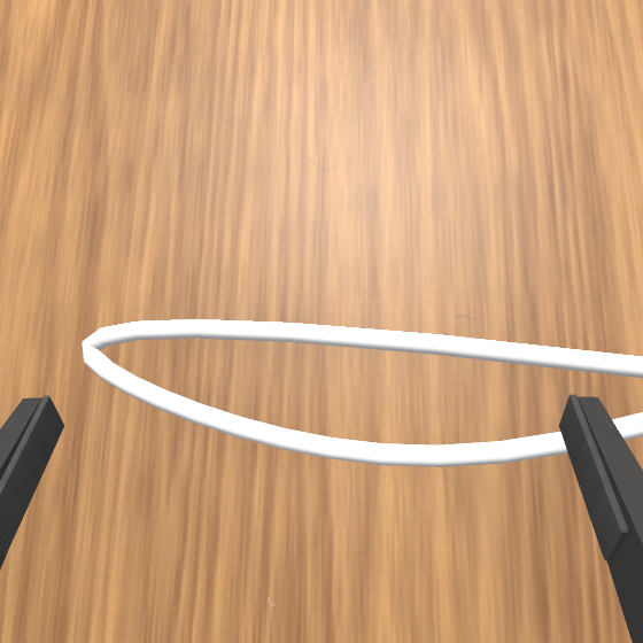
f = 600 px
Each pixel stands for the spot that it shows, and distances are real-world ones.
(1) Distance between the spot at pixel (99, 26) and the spot at pixel (167, 2) please
Use a full sentence.
Solution: The Euclidean distance from the spot at pixel (99, 26) to the spot at pixel (167, 2) measures 2.2 cm.
(2) Which would the camera see as farther away: the spot at pixel (519, 566) or the spot at pixel (144, 411)? Use a full sentence.
Solution: Ranking the spot at pixel (519, 566) and the spot at pixel (144, 411) by depth, the farther comes out as the spot at pixel (144, 411).
(3) Camera distance of the spot at pixel (99, 26)? Use a full sentence.
Solution: From the viewpoint of this photo, the spot at pixel (99, 26) is 18.5 cm away.
(4) How far into the scene is the spot at pixel (167, 2), counting from the camera? Use a full sentence.
Solution: The distance from the camera to the spot at pixel (167, 2) is 18.4 cm.
(5) what depth is the spot at pixel (535, 430) at
Use a full sentence.
Solution: The z-distance from the camera to the spot at pixel (535, 430) is 13.8 cm.
(6) Can you tell how far the spot at pixel (64, 215) is from the camera? Use a full sentence.
Solution: Relative to the camera, the spot at pixel (64, 215) sits at a depth of 17.0 cm.
